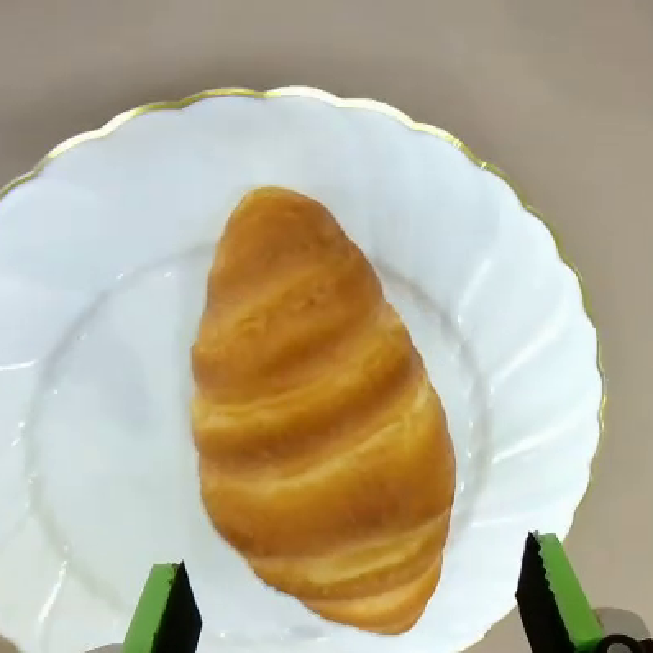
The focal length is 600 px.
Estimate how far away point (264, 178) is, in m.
0.140
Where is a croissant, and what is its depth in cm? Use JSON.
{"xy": [327, 463], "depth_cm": 13.7}
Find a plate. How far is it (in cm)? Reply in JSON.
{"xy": [53, 460], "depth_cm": 16.6}
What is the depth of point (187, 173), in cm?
13.6
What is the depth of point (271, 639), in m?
0.208
